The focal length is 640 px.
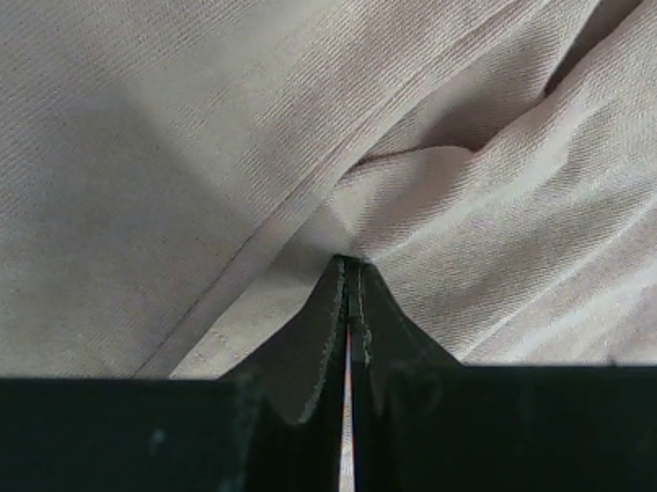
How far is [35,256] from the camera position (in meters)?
0.128

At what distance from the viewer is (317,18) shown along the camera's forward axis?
0.362 feet

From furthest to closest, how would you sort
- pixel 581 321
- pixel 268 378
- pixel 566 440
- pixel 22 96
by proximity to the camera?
pixel 581 321, pixel 22 96, pixel 268 378, pixel 566 440

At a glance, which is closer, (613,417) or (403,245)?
(613,417)

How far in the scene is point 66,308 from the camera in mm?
136

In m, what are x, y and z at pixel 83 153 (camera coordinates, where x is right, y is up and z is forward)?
(-0.044, 0.017, 0.118)

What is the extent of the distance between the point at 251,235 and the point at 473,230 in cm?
5.0

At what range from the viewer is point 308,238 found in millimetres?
137

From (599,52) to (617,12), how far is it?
12 mm

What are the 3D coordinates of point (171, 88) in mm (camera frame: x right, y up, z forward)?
(-28, 28, 113)

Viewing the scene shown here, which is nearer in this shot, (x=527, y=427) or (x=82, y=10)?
(x=527, y=427)

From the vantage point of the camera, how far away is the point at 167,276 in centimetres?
13.7

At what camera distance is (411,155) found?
129 mm

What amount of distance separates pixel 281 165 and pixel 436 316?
0.190 feet

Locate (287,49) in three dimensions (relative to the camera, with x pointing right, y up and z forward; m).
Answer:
(-0.007, 0.035, 0.113)

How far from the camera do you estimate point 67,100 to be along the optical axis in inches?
4.35

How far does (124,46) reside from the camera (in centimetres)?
10.6

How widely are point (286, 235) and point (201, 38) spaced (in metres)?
0.044

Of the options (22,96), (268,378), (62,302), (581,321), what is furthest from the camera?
(581,321)

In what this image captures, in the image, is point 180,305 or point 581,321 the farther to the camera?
point 581,321

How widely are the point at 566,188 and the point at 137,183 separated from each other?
0.297 feet

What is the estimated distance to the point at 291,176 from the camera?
0.126m
